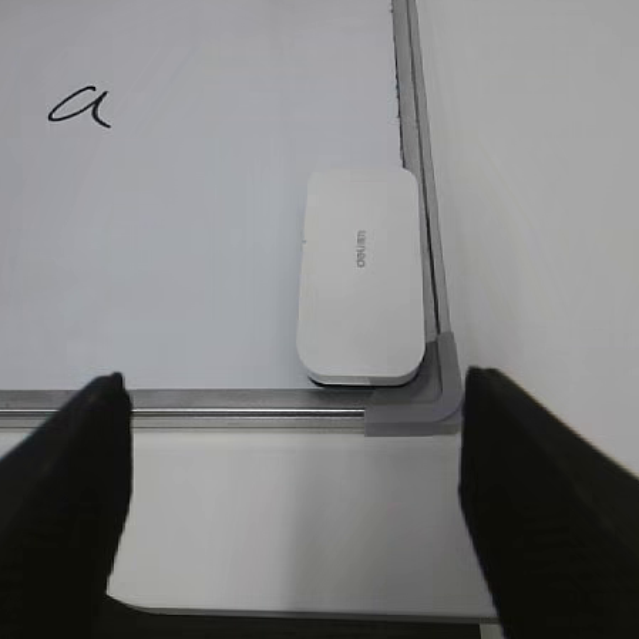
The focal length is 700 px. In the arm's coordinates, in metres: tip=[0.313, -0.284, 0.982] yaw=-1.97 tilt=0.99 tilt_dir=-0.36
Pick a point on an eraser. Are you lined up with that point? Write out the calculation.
Eraser: pixel (363, 276)
Spot straight below the gripper: (313, 594)
Error right in the image ≈ 0.029 m
Error up in the image ≈ 0.138 m
Image right, in the arm's axes = (cos(yaw), sin(yaw)) = (cos(-1.97), sin(-1.97)) = (-0.389, -0.921)
Image up, in the arm's axes = (-sin(yaw), cos(yaw)) = (0.921, -0.389)
Move = error right × image right + error up × image up = 0.029 × (-0.389, -0.921) + 0.138 × (0.921, -0.389) = (0.116, -0.080) m
Goal = tip + move = (0.313, -0.284) + (0.116, -0.080) = (0.429, -0.364) m
Length of the move = √(0.116² + (-0.080)²) = 0.141 m
Lined up (within 0.02 m)? 0.141 ≥ 0.02, so no
